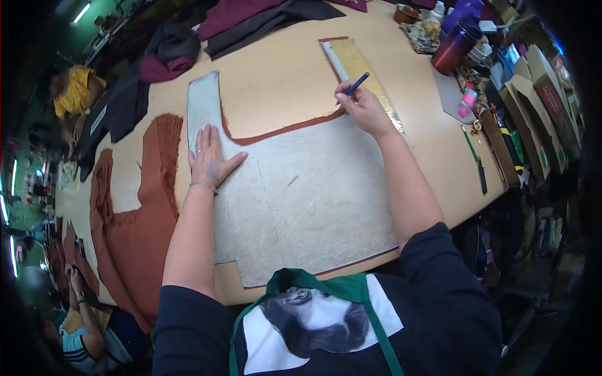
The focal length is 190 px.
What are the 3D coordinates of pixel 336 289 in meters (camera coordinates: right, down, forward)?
(0.051, 0.132, 0.235)

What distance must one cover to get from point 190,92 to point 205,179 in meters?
0.273

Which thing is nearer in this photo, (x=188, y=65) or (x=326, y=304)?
(x=326, y=304)

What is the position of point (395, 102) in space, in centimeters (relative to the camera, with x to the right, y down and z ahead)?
(21.5, -20.0, 36.0)

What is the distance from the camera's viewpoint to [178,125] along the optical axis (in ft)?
1.263

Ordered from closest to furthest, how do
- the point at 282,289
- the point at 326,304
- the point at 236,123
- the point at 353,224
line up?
1. the point at 326,304
2. the point at 282,289
3. the point at 353,224
4. the point at 236,123

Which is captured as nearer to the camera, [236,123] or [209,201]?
[209,201]

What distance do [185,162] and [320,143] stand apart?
0.302m

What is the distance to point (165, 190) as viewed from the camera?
342 millimetres

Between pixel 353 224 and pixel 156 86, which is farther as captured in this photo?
pixel 156 86

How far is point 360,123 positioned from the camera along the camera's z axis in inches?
11.04

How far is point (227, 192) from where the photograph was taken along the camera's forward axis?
0.366 meters

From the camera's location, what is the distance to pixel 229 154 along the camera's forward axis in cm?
37.1

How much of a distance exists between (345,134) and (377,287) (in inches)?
11.07

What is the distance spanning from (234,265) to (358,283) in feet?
0.789

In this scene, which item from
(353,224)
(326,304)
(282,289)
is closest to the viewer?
(326,304)

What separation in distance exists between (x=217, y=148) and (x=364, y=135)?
0.978 ft

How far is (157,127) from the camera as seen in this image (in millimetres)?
370

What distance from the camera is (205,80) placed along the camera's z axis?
40.0 centimetres

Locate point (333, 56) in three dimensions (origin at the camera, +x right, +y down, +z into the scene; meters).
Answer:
(0.086, -0.334, 0.386)

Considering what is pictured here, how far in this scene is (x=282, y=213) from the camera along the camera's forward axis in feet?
1.166

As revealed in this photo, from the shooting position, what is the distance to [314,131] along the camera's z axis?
0.368m

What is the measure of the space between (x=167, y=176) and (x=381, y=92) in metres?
0.515
